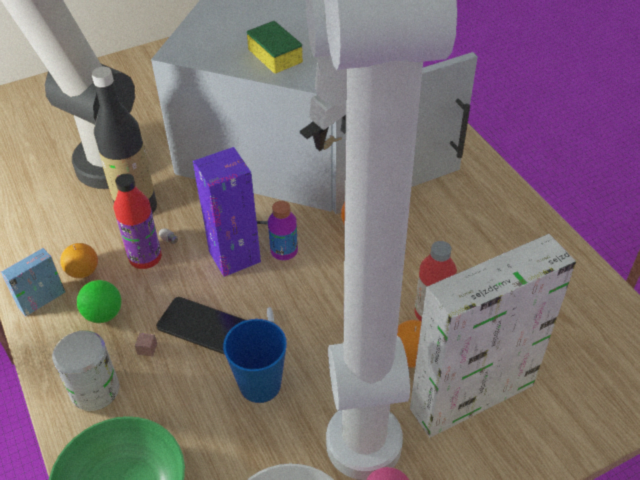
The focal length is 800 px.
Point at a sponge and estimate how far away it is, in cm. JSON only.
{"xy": [275, 46], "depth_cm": 130.0}
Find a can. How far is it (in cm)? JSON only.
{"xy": [86, 370], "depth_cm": 111.6}
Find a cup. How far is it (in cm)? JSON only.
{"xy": [256, 353], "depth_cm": 121.4}
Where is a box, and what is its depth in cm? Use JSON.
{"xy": [228, 210], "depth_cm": 125.9}
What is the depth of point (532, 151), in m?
2.805
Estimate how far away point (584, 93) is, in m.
3.020
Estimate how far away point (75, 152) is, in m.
1.531
